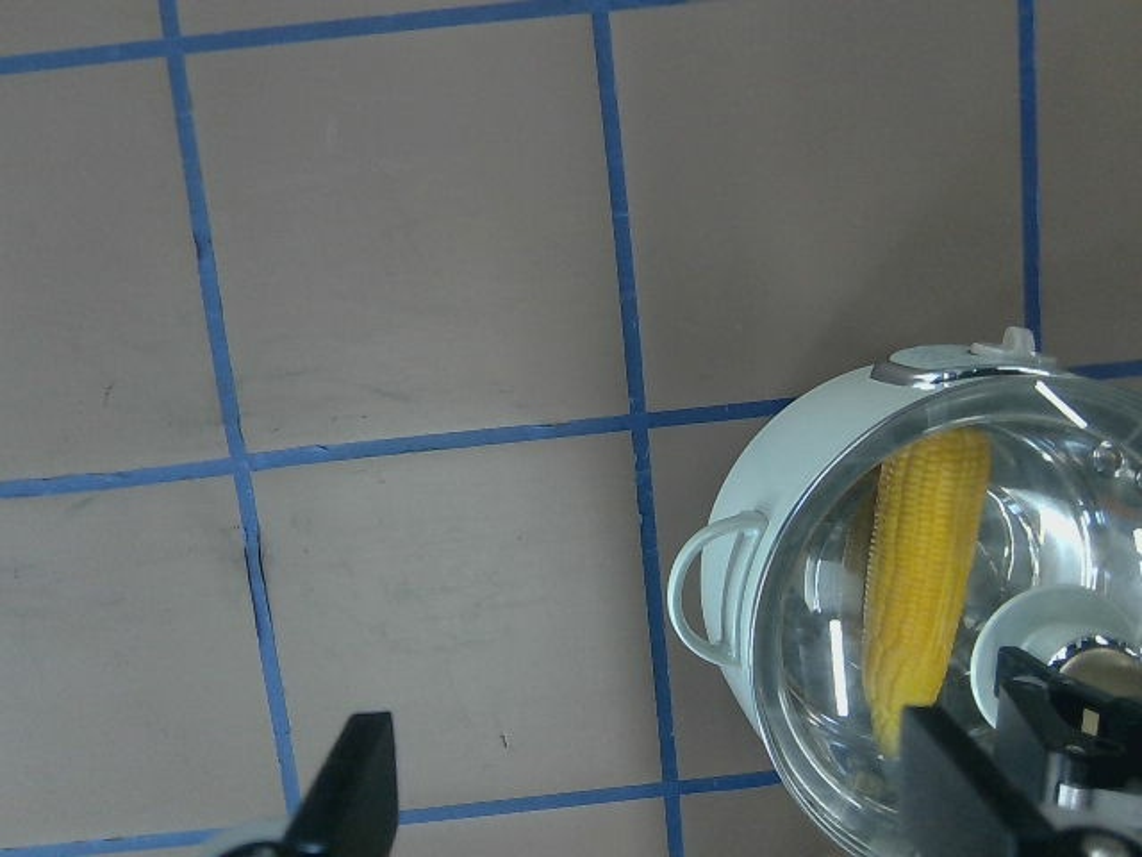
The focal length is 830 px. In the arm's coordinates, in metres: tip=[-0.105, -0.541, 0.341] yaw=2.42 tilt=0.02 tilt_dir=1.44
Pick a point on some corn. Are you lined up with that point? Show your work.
Corn: at (934, 482)
Spot straight below the gripper: (589, 456)
Gap right in the picture ≈ 0.169 m
Gap up in the picture ≈ -0.001 m
Picture right, in the arm's axes = (cos(yaw), sin(yaw)) = (cos(2.42), sin(2.42)) = (-0.751, 0.661)
Picture up, in the arm's axes = (-sin(yaw), cos(yaw)) = (-0.661, -0.751)
Move = gap right × picture right + gap up × picture up = 0.169 × (-0.751, 0.661) + (-0.001) × (-0.661, -0.751) = (-0.126, 0.112) m
Goal = tip + move = (-0.105, -0.541) + (-0.126, 0.112) = (-0.231, -0.429) m
Distance to move = √((-0.126)² + 0.112²) = 0.169 m
Lined up (within 0.02 m)? 0.169 ≥ 0.02, so no
